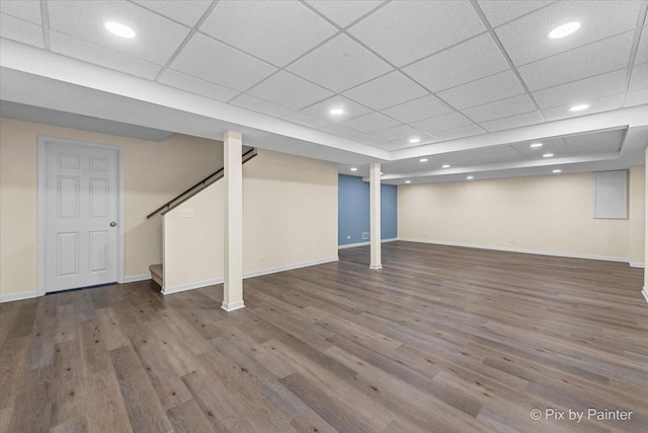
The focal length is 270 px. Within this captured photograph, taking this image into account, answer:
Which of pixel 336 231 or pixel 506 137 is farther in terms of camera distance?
pixel 336 231

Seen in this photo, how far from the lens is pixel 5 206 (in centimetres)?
384

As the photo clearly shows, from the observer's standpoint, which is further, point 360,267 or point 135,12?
point 360,267

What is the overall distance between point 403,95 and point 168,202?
461cm

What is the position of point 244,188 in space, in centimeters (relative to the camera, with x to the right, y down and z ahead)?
(-156, -56, 530)

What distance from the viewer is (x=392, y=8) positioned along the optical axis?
1.74 meters

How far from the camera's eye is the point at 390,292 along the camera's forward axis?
4414 mm

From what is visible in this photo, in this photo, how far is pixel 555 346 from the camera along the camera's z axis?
2.66 meters

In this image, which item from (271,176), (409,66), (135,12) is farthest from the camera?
(271,176)

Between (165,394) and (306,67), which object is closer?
(165,394)

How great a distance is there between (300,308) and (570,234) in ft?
28.1

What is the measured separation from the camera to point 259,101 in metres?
3.22

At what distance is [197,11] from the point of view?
69.4 inches

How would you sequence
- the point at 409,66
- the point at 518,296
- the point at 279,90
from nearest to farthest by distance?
the point at 409,66
the point at 279,90
the point at 518,296

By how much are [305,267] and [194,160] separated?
3.32m

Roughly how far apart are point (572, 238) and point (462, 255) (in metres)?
3.07

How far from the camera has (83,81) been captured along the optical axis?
240cm

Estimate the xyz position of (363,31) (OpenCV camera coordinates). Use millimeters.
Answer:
(291, -1340, 1967)

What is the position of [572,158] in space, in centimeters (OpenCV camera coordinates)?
(561, -130, 610)

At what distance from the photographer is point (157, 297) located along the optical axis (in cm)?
405

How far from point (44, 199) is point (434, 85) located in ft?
18.6

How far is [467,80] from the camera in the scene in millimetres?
2697

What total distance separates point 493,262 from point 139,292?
784 centimetres
